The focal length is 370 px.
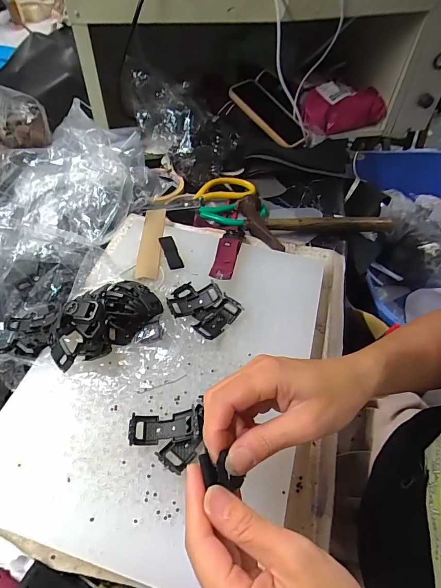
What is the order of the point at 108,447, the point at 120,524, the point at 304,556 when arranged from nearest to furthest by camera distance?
1. the point at 304,556
2. the point at 120,524
3. the point at 108,447

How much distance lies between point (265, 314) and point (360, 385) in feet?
0.57

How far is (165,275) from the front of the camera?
433 mm

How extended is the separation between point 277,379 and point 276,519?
0.406 ft

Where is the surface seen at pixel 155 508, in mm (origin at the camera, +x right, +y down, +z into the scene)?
(-50, 166, 283)

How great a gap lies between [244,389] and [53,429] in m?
0.19

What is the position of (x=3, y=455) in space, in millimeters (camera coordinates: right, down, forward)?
(-179, 134, 303)

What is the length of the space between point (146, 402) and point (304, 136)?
0.58 m

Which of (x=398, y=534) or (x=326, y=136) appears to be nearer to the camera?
(x=398, y=534)

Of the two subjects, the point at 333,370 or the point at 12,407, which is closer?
the point at 333,370

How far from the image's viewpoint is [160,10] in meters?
0.50

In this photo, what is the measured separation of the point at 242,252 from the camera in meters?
0.47

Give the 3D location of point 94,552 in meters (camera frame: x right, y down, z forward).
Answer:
(-0.091, 0.186, 0.264)

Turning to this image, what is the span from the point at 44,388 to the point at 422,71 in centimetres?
80.2

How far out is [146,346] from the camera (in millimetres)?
369

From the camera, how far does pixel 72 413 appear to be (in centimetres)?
32.7

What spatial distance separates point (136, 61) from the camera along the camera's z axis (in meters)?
0.60

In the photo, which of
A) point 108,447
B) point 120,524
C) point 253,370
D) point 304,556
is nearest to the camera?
point 304,556

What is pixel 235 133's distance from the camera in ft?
2.17

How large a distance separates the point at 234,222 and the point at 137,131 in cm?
23.5

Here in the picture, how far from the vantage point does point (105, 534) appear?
0.27 meters

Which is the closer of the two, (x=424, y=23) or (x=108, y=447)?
(x=108, y=447)

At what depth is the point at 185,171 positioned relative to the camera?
0.62 meters
